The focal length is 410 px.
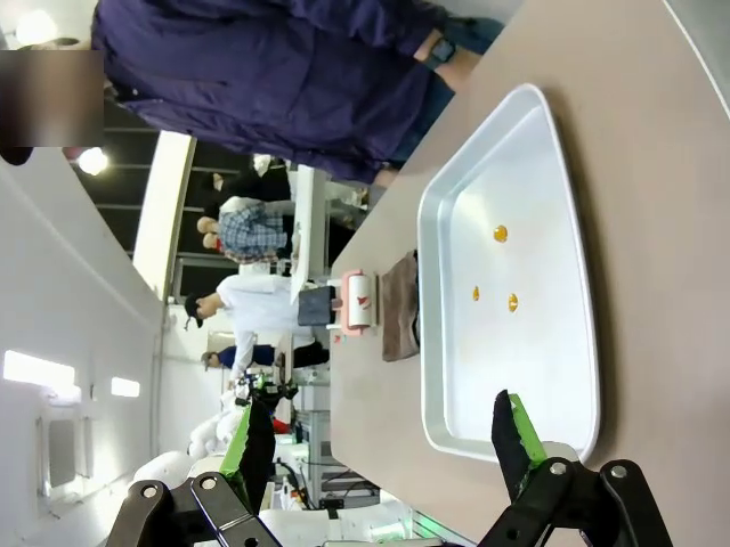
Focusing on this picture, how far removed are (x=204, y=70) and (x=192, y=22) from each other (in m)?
0.090

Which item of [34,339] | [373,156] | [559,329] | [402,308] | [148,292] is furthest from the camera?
[148,292]

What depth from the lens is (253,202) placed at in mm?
4148

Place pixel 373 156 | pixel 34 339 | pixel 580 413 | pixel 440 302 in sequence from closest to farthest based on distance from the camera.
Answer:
pixel 580 413 → pixel 440 302 → pixel 373 156 → pixel 34 339

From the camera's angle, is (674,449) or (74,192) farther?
(74,192)

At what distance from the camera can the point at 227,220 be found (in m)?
4.013

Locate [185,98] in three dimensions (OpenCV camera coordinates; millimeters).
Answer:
(-324, -328, 657)

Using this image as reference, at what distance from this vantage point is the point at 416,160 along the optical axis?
68.5cm

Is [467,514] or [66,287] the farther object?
[66,287]

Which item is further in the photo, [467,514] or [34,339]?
[34,339]

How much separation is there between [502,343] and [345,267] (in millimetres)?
771

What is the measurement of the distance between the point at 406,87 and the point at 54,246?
288.9 cm

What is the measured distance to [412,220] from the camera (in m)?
0.697

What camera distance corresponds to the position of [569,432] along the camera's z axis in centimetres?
30.3

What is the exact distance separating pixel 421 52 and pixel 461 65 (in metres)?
0.067

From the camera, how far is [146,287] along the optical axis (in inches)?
188.64

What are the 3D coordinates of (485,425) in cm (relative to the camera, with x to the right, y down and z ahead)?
(13.2, 16.0, 42.7)

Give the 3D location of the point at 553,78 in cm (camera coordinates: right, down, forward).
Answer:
(18.4, -19.7, 34.4)

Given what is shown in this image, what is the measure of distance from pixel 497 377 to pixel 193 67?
650 mm

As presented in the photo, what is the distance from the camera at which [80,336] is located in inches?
114.08

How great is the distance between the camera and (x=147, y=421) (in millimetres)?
4626

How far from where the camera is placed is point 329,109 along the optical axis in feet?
2.266

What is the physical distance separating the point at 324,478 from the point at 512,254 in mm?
2228
